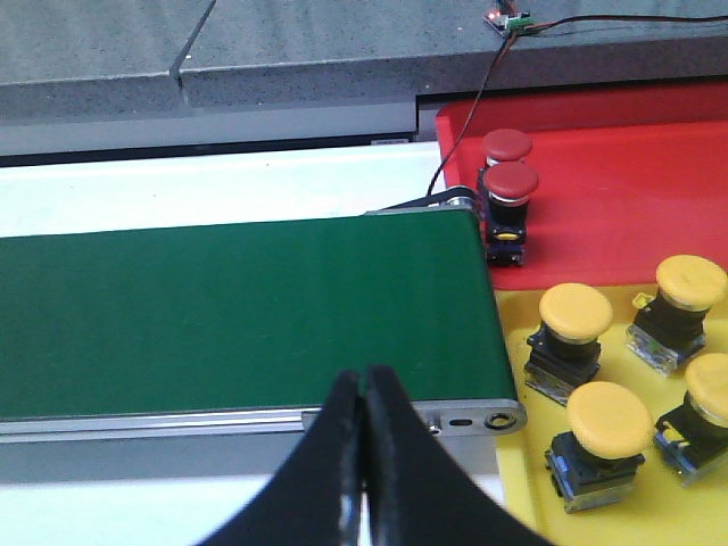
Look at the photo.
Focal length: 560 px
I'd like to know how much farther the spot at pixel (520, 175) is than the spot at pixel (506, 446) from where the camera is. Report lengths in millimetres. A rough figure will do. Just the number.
86

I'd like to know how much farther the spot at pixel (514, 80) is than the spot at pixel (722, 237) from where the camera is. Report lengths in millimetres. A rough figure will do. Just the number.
76

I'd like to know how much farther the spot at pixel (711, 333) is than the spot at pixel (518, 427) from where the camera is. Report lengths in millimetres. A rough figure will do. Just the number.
87

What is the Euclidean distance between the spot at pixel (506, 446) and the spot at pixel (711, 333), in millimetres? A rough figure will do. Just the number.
177

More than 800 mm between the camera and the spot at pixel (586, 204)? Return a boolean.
False

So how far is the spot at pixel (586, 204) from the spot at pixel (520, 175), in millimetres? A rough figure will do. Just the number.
119

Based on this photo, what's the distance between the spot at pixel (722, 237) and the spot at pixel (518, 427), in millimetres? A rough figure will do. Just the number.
271

